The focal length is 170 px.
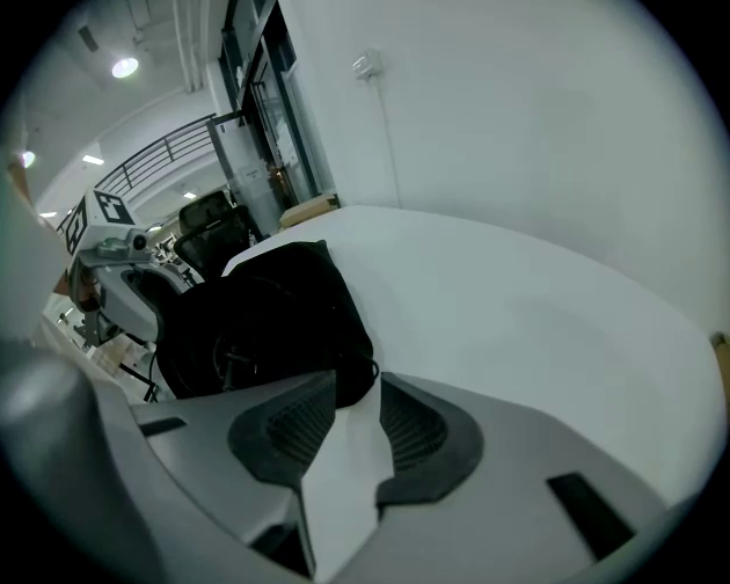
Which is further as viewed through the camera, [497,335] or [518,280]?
[518,280]

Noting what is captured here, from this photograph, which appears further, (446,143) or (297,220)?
(297,220)

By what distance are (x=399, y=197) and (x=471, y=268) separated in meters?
0.464

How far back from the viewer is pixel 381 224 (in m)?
0.457

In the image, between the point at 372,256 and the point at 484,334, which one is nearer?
the point at 484,334

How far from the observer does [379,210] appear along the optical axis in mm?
581

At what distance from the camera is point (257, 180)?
7.726 feet

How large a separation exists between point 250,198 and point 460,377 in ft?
11.595

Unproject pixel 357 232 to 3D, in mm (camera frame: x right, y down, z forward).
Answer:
(-20, -159, 450)

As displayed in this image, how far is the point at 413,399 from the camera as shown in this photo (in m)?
0.074

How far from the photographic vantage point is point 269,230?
117.77 inches

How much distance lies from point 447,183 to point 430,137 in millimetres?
138

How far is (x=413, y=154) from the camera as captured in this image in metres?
0.437

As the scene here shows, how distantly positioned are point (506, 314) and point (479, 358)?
6.5 cm

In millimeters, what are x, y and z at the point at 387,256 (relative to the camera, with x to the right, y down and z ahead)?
(41, -64, 310)

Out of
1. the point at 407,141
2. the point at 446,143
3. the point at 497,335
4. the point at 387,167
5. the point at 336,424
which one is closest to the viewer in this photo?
the point at 336,424

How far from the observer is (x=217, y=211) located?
0.779 m

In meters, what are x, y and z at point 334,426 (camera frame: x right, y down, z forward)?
(-0.023, 0.105, 0.115)

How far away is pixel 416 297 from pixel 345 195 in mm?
768

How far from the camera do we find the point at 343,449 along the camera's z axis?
101 millimetres

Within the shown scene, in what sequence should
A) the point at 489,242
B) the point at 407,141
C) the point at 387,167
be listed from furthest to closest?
the point at 387,167
the point at 407,141
the point at 489,242

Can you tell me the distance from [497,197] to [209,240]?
1.350m

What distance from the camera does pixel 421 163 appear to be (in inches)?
17.21
